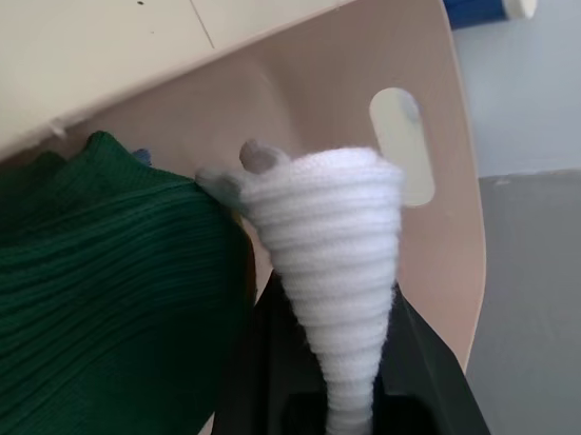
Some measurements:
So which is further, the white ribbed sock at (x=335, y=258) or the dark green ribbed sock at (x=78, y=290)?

the dark green ribbed sock

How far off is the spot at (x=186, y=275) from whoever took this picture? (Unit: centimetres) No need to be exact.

~9 centimetres

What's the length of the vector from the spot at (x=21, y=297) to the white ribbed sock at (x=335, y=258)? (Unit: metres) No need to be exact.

~0.06 metres

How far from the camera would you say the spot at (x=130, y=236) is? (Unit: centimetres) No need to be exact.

~8 centimetres

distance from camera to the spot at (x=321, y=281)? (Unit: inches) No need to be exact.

~2 inches

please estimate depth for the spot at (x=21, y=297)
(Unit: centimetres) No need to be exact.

~7 centimetres

